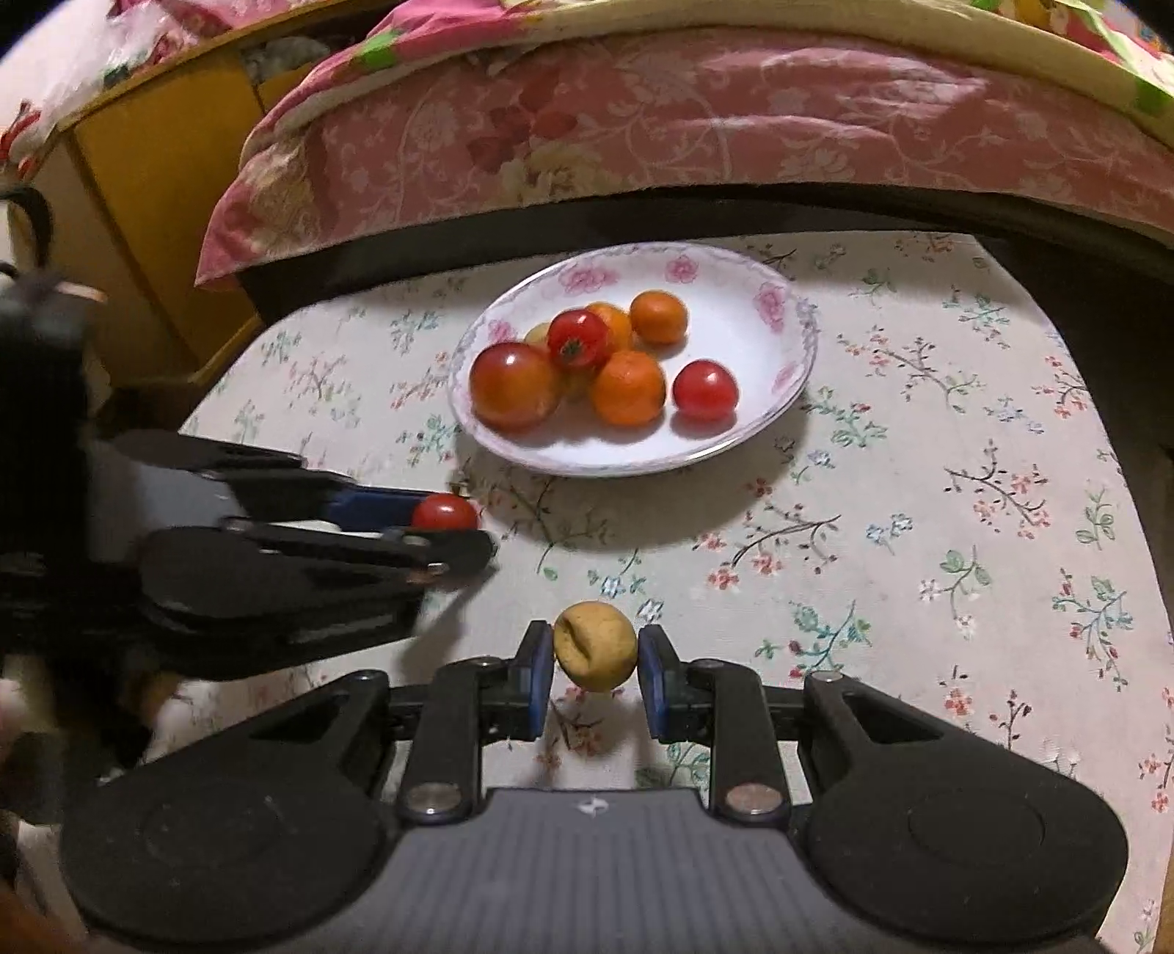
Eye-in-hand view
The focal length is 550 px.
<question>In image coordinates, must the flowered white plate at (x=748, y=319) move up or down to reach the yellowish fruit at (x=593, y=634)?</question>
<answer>down</answer>
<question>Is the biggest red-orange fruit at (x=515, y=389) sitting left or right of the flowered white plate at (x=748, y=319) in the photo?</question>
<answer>left</answer>
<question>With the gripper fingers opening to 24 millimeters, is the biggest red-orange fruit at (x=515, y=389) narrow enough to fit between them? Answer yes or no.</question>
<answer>no</answer>
